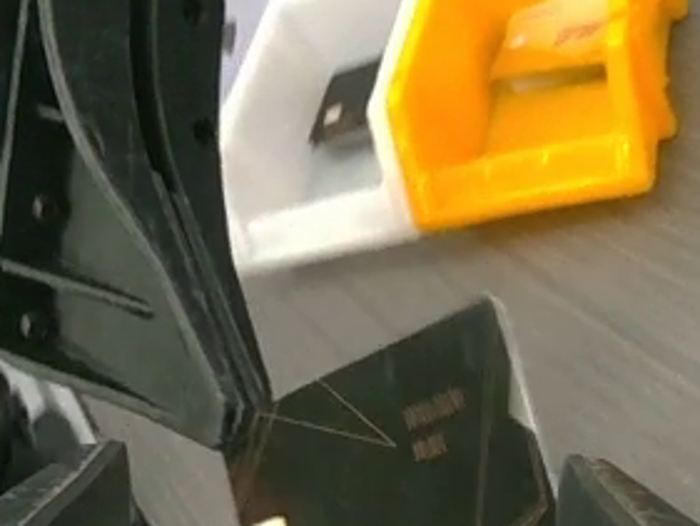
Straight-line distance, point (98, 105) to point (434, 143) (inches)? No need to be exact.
12 inches.
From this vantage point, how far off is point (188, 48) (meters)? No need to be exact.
0.28 meters.
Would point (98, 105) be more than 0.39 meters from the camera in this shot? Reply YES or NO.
NO.
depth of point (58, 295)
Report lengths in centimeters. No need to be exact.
27 centimeters.
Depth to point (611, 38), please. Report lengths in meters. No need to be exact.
0.47 meters.
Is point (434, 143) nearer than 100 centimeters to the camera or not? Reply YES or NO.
YES.
